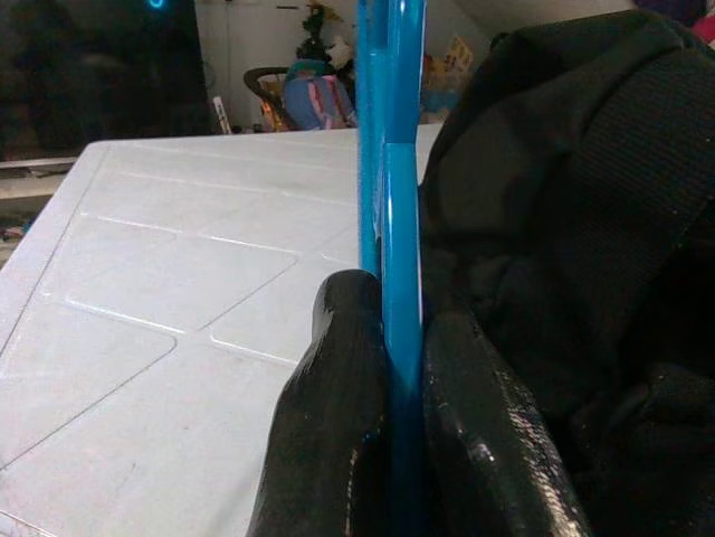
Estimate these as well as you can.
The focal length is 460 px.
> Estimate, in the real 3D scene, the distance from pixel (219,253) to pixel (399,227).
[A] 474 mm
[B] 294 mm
[B] 294 mm
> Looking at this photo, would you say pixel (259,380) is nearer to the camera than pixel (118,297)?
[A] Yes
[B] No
[A] Yes
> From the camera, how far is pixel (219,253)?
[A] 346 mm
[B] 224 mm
[A] 346 mm
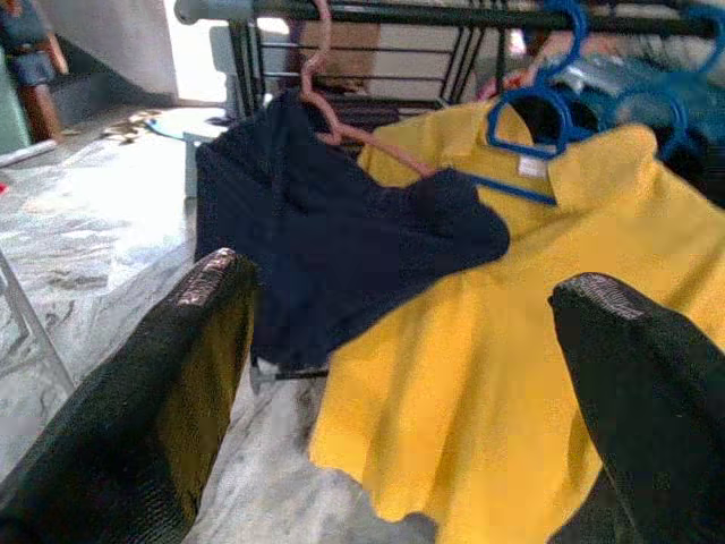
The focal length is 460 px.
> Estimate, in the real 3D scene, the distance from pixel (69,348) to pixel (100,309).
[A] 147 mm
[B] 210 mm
[A] 147 mm
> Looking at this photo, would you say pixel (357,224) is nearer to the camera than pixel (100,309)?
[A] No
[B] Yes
[B] Yes
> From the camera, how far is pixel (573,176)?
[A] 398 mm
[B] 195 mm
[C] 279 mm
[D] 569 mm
[A] 398 mm
